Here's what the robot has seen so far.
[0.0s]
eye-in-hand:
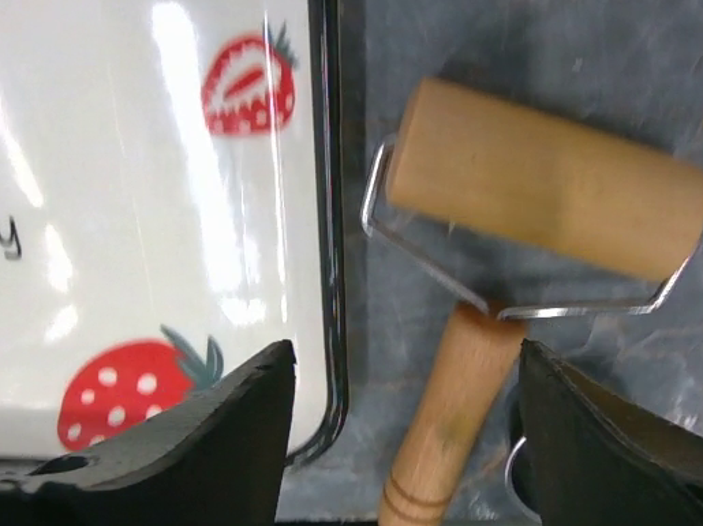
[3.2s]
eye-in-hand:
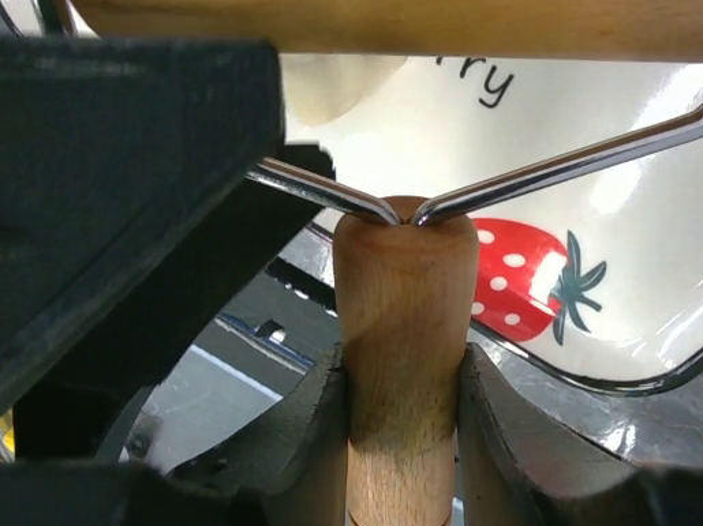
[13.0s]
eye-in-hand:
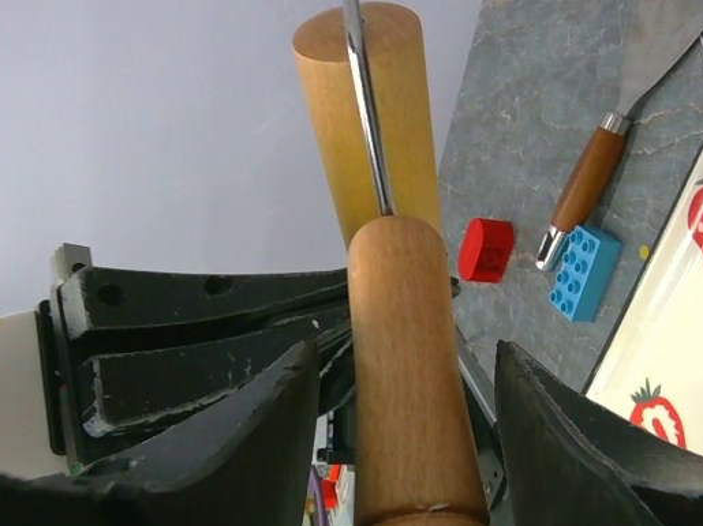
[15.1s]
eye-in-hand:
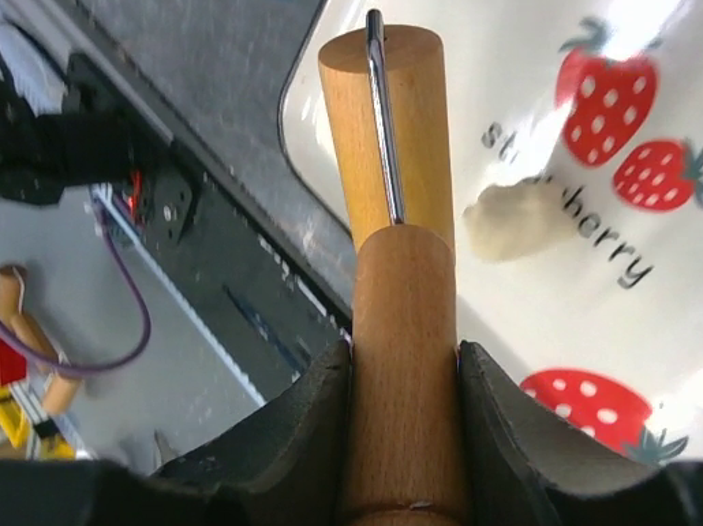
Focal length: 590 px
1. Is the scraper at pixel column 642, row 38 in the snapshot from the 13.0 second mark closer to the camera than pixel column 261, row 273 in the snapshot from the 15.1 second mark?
yep
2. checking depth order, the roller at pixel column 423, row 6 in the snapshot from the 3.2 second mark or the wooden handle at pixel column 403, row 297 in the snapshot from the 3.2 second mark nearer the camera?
the roller
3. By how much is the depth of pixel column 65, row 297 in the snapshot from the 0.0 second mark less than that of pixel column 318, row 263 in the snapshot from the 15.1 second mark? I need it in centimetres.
17.3 cm
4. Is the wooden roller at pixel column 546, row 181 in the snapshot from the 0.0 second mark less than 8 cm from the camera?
nope
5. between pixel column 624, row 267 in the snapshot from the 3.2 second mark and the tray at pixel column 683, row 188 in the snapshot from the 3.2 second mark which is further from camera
pixel column 624, row 267 in the snapshot from the 3.2 second mark
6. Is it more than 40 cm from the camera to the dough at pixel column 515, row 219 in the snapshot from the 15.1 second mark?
nope
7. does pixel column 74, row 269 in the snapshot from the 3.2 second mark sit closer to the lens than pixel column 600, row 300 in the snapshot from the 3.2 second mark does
yep
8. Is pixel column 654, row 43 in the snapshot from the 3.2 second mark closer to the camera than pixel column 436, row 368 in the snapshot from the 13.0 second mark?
yep
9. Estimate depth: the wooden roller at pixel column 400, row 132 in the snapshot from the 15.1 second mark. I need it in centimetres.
18.4 cm
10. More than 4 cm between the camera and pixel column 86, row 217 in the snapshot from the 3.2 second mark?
yep
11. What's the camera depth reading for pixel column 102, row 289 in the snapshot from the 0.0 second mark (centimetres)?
24.1 cm
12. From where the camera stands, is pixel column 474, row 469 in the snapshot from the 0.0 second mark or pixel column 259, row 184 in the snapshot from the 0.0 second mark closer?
pixel column 259, row 184 in the snapshot from the 0.0 second mark
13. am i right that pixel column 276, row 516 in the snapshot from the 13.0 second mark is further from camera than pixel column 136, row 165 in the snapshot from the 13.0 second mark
nope
